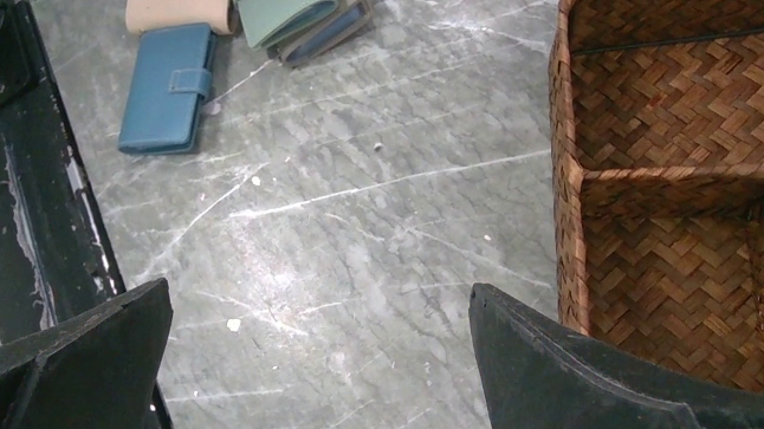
Q: If the woven basket at pixel <690, 56> were pushed to the right in the image, would it end up nearer the photo's centre? Return JSON.
A: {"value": "no"}
Q: To set a cup down as far from the woven basket at pixel <690, 56> as possible, which side of the image should it go on, right or left? Return JSON.
A: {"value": "left"}
